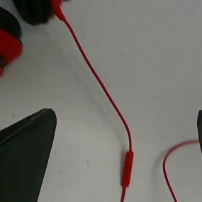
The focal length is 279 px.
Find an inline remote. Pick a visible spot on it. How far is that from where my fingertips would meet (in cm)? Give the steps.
Where the fingertips would meet: at (124, 116), depth ≈ 14.9 cm
Inline remote: at (127, 168), depth ≈ 32.4 cm
Ahead = object depth − fingertip depth = 32.4 − 14.9 = 17.5 cm
Right of the fingertips ≈ -0.4 cm
Down from the fingertips ≈ 8.0 cm
Distance = √(ahead² + right² + down²) = √(17.5² + (-0.4)² + 8.0²) = 19.2 cm
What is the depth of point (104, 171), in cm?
31.9
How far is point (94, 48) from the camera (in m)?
0.342
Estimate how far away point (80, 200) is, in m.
0.301
